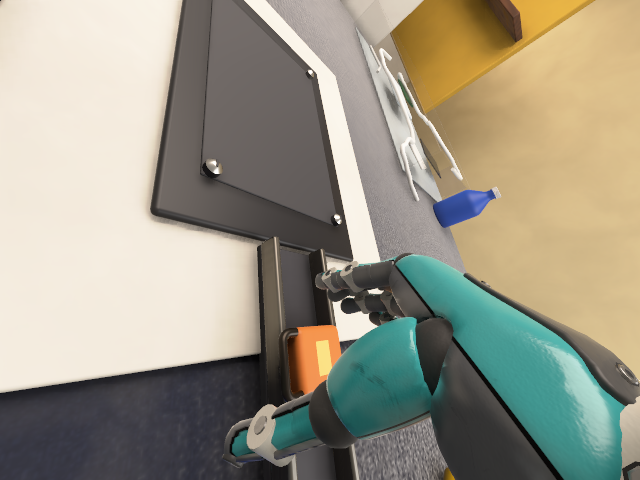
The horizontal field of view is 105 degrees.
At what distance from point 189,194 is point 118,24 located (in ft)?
0.576

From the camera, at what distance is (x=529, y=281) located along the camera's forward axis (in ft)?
5.240

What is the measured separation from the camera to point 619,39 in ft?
5.065

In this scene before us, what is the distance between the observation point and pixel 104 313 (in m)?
0.145

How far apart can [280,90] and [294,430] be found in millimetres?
422

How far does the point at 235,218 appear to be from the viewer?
230 millimetres

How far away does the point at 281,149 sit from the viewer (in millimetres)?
321

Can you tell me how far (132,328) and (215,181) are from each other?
135 mm

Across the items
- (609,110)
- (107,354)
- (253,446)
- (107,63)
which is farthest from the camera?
(609,110)

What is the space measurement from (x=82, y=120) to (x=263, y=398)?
0.246 m

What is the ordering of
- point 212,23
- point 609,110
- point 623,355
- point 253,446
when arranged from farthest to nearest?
point 609,110 > point 623,355 > point 212,23 > point 253,446

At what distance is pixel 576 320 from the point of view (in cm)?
142.4

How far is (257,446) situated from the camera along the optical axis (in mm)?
64

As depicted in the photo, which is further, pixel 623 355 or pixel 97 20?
pixel 623 355

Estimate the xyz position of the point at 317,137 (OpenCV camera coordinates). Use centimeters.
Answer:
(-0.4, -17.2, 41.1)

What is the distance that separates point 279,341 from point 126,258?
11.9 cm

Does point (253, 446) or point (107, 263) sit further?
point (107, 263)

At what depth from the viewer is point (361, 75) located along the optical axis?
0.917 meters

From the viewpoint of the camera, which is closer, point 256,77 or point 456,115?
point 256,77

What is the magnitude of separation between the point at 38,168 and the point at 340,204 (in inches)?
12.51

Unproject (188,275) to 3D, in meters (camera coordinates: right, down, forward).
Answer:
(-0.101, 0.027, 0.189)

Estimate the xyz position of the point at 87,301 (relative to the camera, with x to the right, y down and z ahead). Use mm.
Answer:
(-135, 36, 142)

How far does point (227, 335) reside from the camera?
19.4cm
